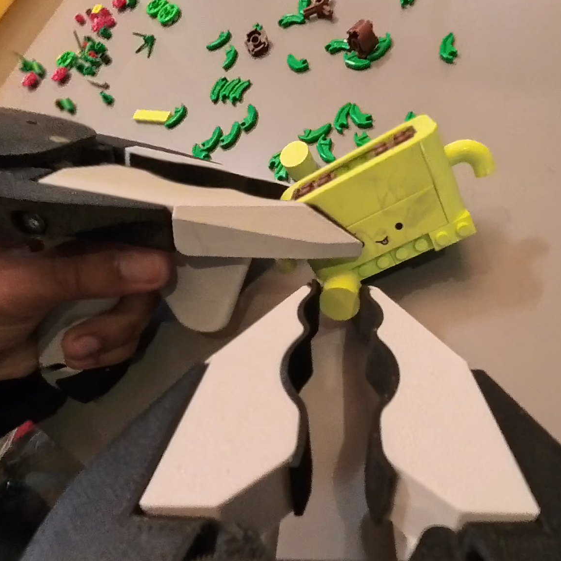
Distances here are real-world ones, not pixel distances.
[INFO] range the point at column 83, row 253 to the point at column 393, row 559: 15.3 centimeters
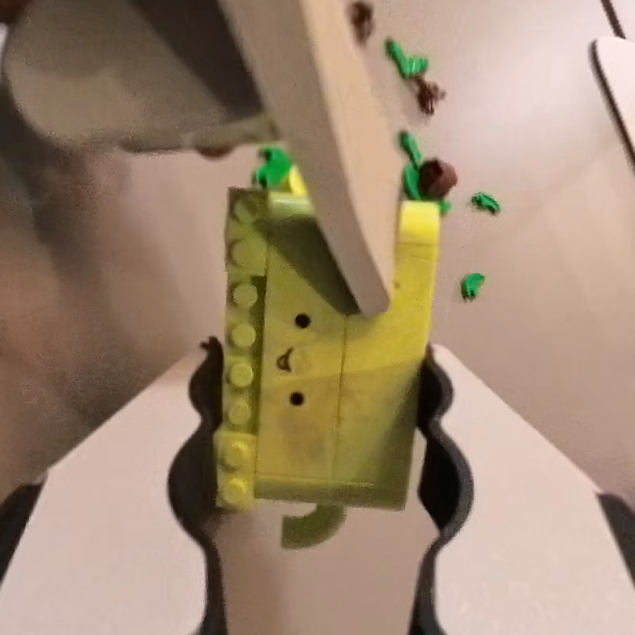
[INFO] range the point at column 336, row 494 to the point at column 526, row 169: 28.9 centimeters
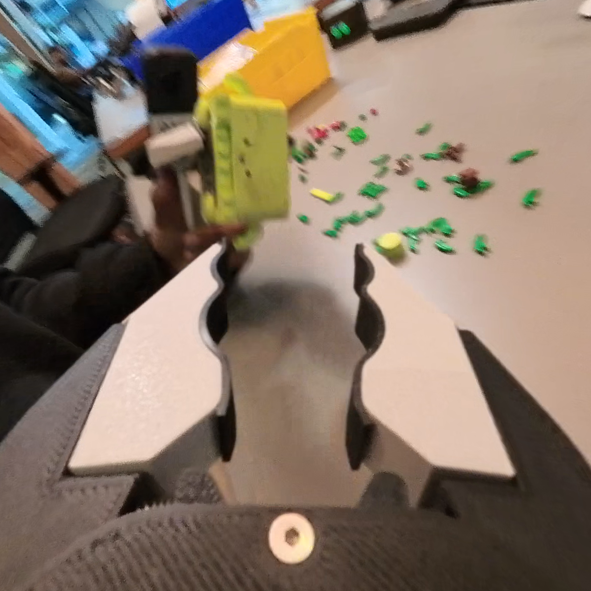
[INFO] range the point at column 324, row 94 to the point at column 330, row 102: 4.3 centimeters
